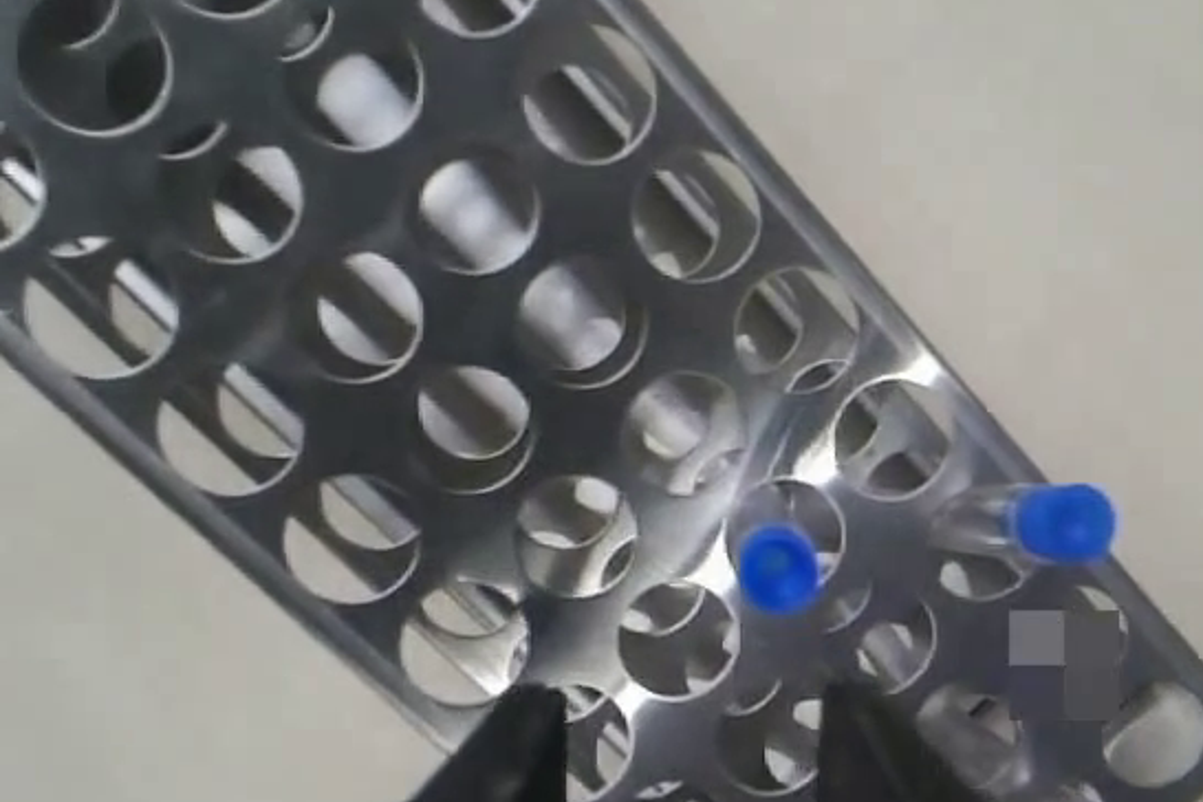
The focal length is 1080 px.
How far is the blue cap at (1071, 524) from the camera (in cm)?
15.7
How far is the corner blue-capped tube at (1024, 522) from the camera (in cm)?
17.3
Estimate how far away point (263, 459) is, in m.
0.180
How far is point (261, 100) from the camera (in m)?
0.169
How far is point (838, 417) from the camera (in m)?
0.191
